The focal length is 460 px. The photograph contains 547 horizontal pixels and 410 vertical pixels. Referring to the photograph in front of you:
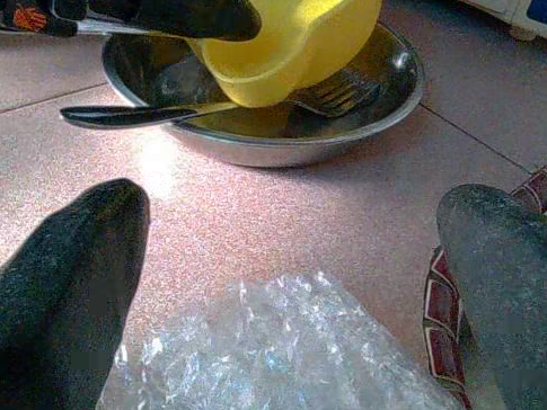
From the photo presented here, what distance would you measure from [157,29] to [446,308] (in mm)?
161

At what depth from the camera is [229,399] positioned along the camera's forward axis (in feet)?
0.360

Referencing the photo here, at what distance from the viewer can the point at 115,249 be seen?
80 millimetres

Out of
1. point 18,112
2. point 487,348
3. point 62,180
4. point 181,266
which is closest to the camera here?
point 487,348

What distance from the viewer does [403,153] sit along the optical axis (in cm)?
23.0

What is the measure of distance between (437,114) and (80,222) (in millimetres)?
229

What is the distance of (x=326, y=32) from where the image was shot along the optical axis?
185 mm

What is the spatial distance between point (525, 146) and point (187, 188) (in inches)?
7.04

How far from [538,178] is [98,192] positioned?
0.708 ft

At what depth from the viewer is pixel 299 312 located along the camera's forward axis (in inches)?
4.76

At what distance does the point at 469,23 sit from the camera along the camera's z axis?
1.105 ft

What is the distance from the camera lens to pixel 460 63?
29.5 cm

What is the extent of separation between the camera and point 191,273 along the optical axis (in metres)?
0.172

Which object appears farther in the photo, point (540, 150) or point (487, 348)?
point (540, 150)

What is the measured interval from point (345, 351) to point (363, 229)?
0.286 ft

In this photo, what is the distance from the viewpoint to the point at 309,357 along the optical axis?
113 mm

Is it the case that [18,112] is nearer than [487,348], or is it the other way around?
[487,348]

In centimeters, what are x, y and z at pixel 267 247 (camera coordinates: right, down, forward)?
(-0.3, 1.7, 18.3)

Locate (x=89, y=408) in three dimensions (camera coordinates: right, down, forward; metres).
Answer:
(-0.028, 0.031, 0.070)

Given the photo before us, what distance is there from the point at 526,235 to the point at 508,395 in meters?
0.027

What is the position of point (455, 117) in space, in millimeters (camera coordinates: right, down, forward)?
(103, -50, 255)

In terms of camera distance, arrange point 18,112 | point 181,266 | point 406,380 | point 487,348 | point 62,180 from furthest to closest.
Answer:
point 18,112
point 62,180
point 181,266
point 406,380
point 487,348

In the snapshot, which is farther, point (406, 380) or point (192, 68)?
point (192, 68)
